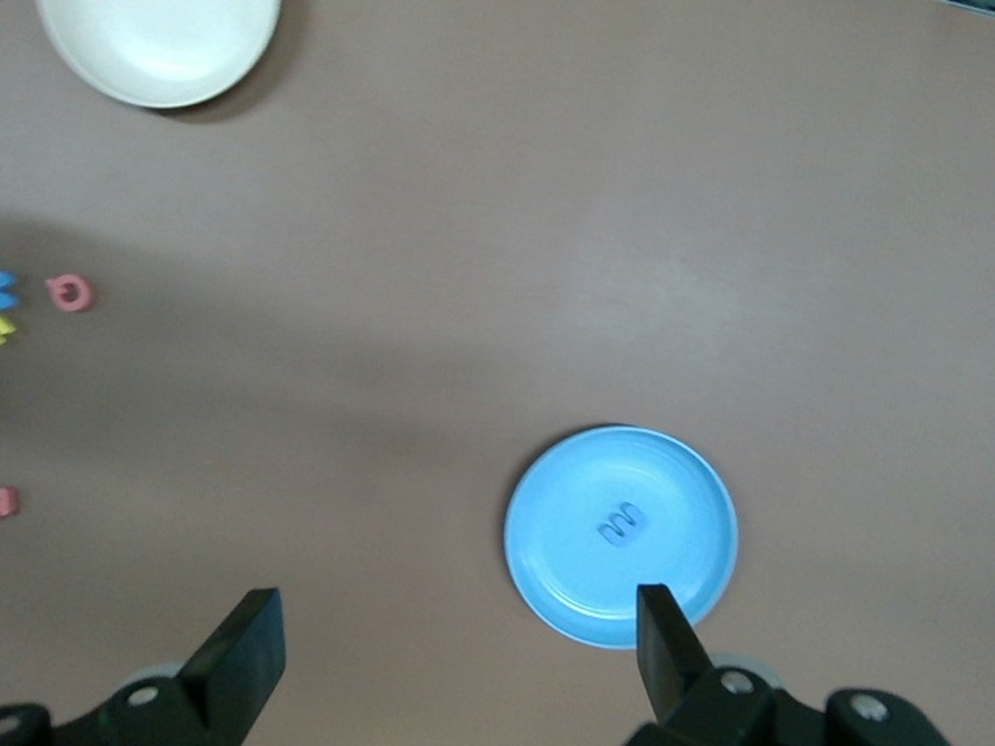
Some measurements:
Q1. How far am I from the blue plate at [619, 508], measured at the fingertips, in inches? Roughly is fine. Digits only.
A1. 15

